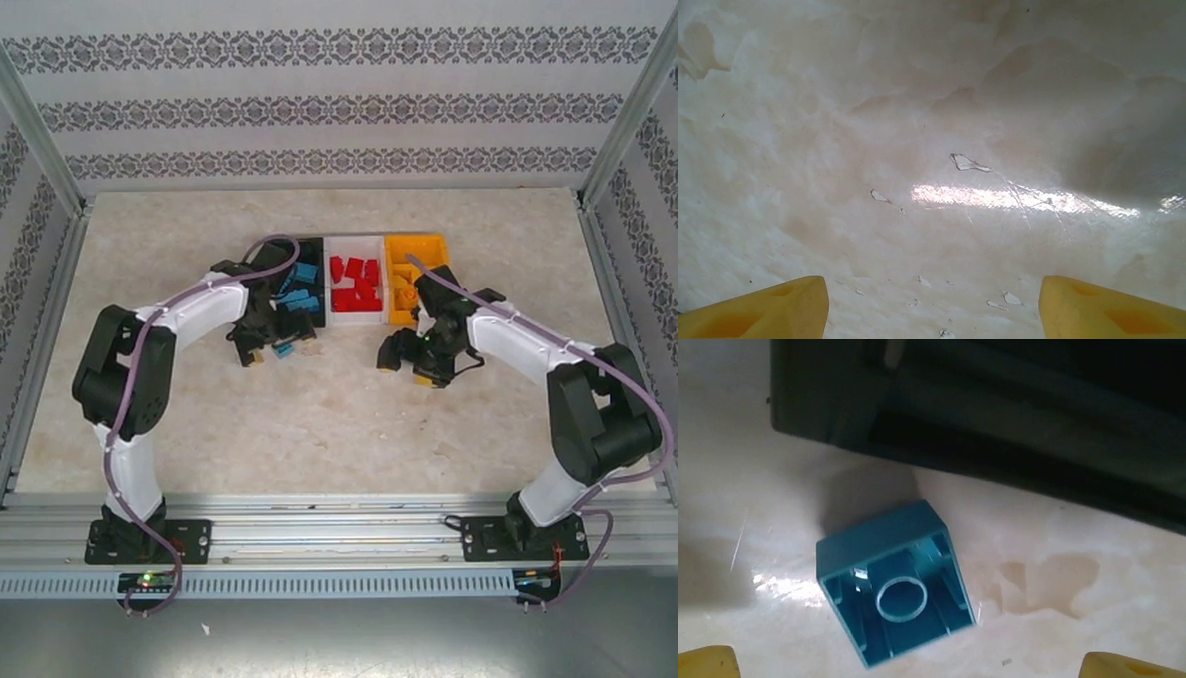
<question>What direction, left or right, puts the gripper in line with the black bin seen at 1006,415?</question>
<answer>right</answer>
